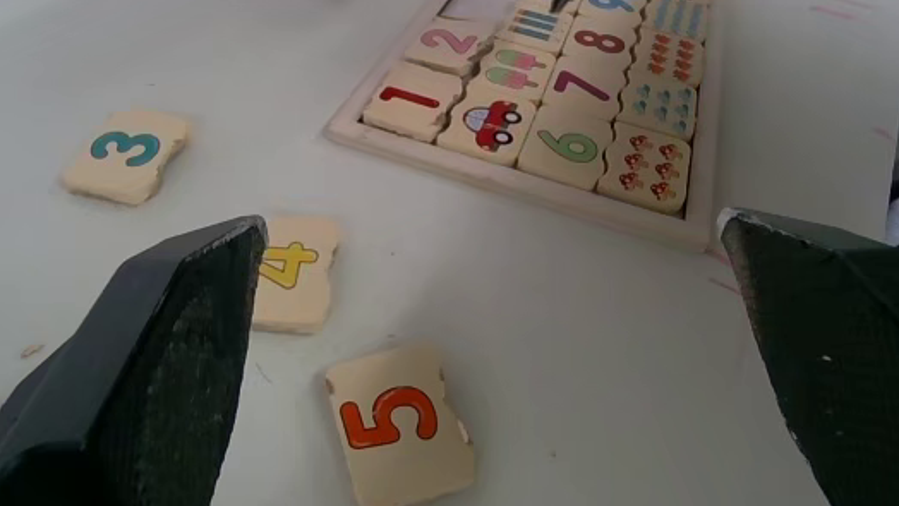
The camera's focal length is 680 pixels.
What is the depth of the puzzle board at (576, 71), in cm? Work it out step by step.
True span ≈ 13.0 cm
Edges: (410, 22), (717, 114)
Apparent span = √((717 - 410)² + (114 - 22)²) = 320 px
Distance from the camera = focal length × true span / apparent span = 680 × 13.0 / 320 = 27.6 cm
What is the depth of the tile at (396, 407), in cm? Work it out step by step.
True span ≈ 3.5 cm
Edges: (382, 354), (422, 501)
Apparent span = √((422 - 382)² + (501 - 354)²) = 152 px
Distance from the camera = focal length × true span / apparent span = 680 × 3.5 / 152 = 15.7 cm
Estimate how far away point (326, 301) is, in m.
0.18
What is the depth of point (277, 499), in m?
0.14
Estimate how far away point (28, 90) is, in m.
0.24
